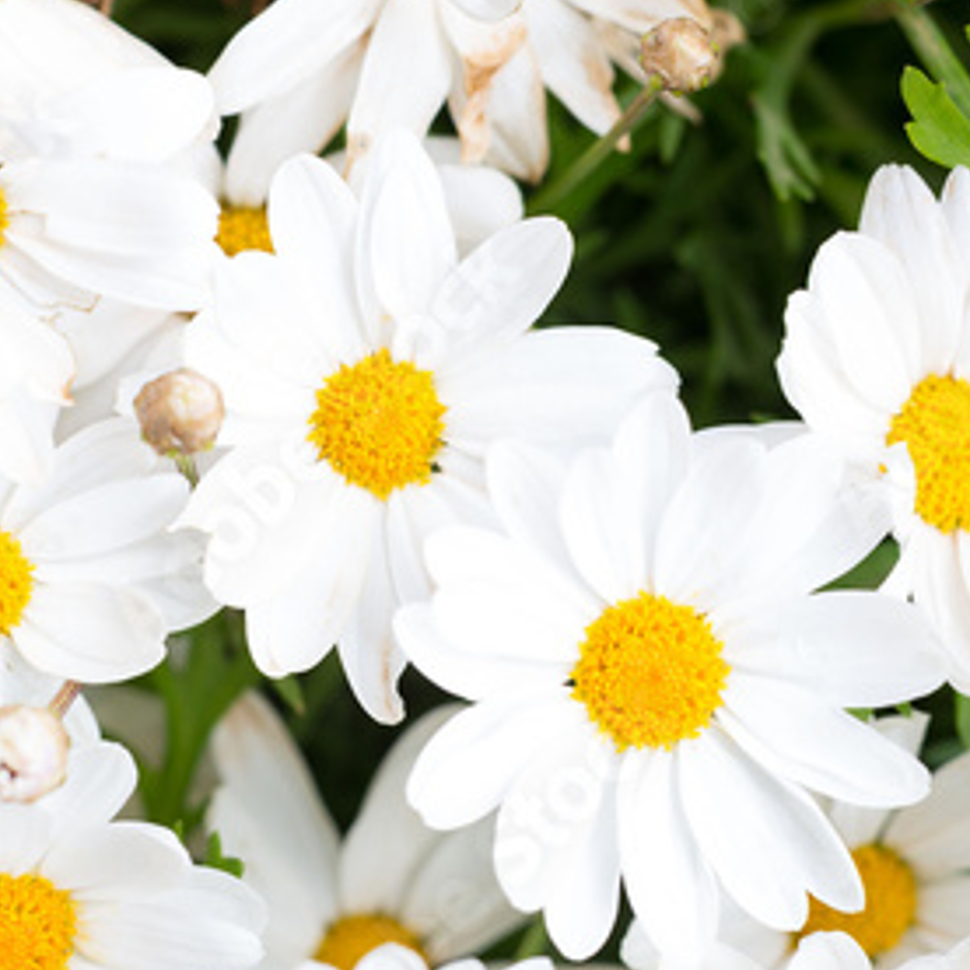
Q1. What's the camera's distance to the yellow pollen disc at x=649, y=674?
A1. It's roughly 11.2 inches from the lens.

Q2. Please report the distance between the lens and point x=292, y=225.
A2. Its depth is about 11.0 inches.

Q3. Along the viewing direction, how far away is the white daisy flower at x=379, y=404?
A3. That's 11.2 inches.

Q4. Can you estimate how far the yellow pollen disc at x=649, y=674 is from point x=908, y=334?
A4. roughly 1.5 inches

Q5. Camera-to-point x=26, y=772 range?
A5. Point x=26, y=772 sits about 10.3 inches away.

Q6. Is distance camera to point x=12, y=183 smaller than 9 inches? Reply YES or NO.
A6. NO

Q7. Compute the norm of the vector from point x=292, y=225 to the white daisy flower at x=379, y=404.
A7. About 0.7 inches apart.

